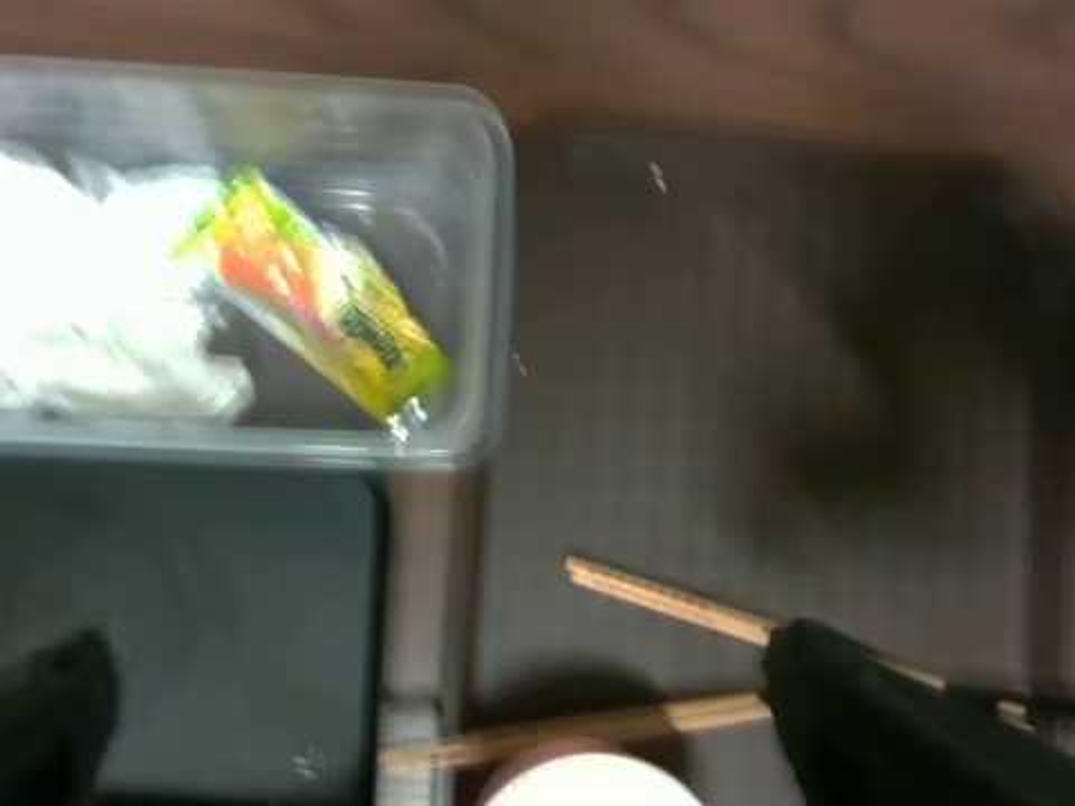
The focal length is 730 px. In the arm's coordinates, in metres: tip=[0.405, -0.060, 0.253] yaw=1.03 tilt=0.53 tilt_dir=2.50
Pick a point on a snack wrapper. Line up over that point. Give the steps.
Snack wrapper: at (303, 276)
Spot straight below the gripper: (400, 510)
Error right in the picture ≈ -0.047 m
Error up in the picture ≈ 0.109 m
Picture right, in the arm's axes = (cos(yaw), sin(yaw)) = (cos(1.03), sin(1.03)) = (0.515, 0.857)
Picture up, in the arm's axes = (-sin(yaw), cos(yaw)) = (-0.857, 0.515)
Move = error right · picture right + error up · picture up = -0.047 · (0.515, 0.857) + 0.109 · (-0.857, 0.515) = (-0.118, 0.016) m
Goal = tip + move = (0.405, -0.060) + (-0.118, 0.016) = (0.287, -0.044) m
Distance to move = √((-0.118)² + 0.016²) = 0.119 m
Lined up already (within 0.02 m)? 0.119 ≥ 0.02, so no
